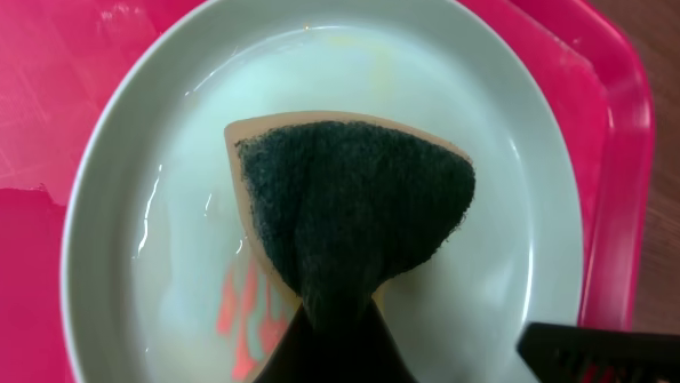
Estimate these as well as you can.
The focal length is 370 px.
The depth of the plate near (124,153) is 10.5 centimetres.
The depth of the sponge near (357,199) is 7.8 centimetres.
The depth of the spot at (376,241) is 8.0 centimetres.
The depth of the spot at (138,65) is 10.5 centimetres.
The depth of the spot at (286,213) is 8.0 centimetres.
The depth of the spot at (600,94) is 20.7 centimetres.
